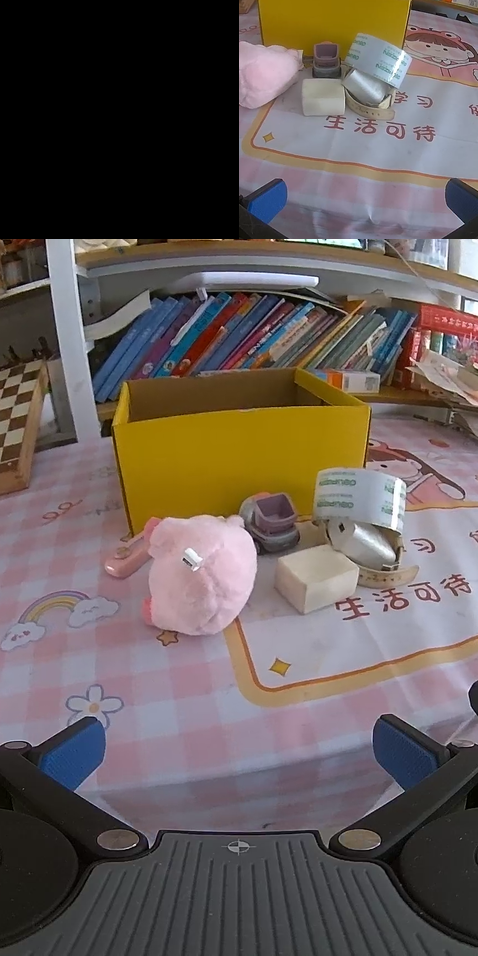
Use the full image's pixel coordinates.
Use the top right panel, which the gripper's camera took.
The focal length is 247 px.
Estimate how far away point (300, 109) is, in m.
0.308
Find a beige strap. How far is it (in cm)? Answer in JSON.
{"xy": [371, 111], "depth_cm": 29.8}
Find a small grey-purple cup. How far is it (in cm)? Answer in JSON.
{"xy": [326, 61], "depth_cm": 33.2}
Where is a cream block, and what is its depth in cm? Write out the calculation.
Pixel: (323, 97)
Edges: (301, 97), (345, 97)
Span in the image = 345 - 301 = 44 px
Actual span: about 5.2 cm
Distance from the camera = focal length * actual span / span in the image = 247 * 5.2 / 44 = 29.2 cm
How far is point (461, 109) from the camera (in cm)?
33.7
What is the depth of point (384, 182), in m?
0.244
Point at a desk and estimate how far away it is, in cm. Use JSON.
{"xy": [439, 166], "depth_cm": 26.3}
